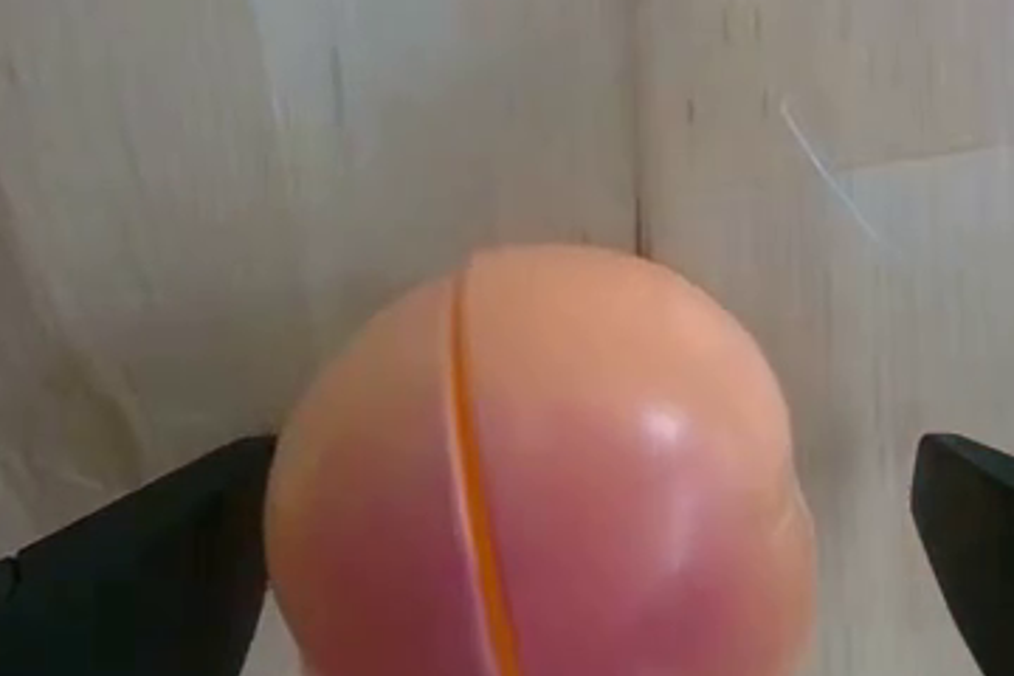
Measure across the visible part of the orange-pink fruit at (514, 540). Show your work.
True size ≈ 4.9 cm
Opposite edges: (277, 591), (795, 482)
Size in the image = sqrt((795 - 277)^2 + (591 - 482)^2) = 529 px
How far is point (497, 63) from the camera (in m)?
0.105
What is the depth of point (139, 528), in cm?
7.6
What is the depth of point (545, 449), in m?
0.078
